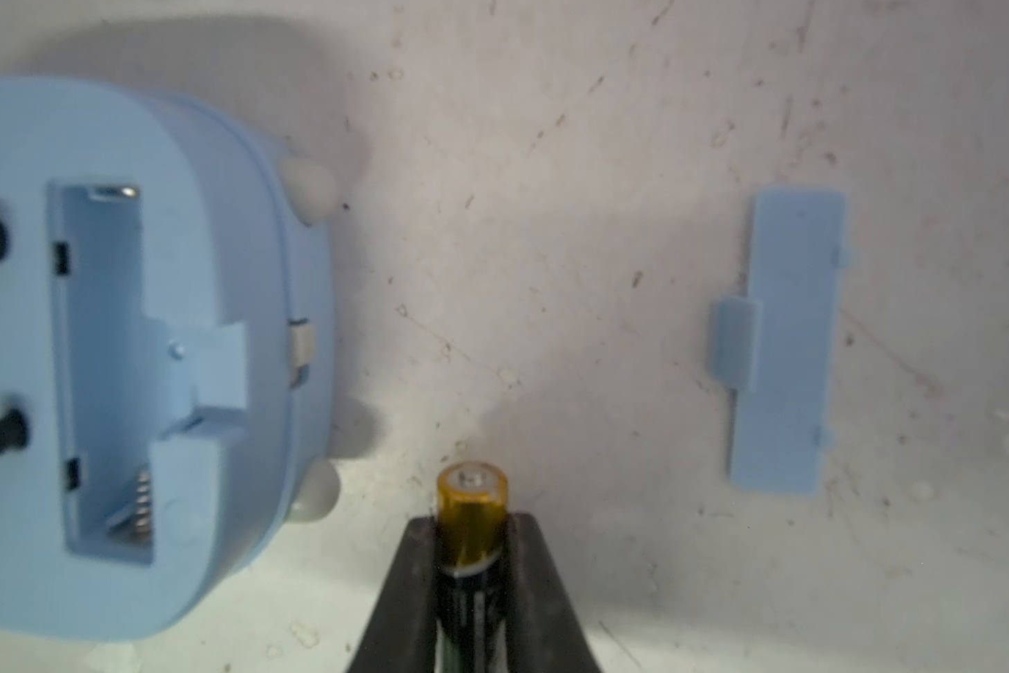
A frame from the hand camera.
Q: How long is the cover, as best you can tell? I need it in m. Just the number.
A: 0.06
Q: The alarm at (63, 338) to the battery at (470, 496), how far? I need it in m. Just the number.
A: 0.07
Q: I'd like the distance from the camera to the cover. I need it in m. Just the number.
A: 0.09
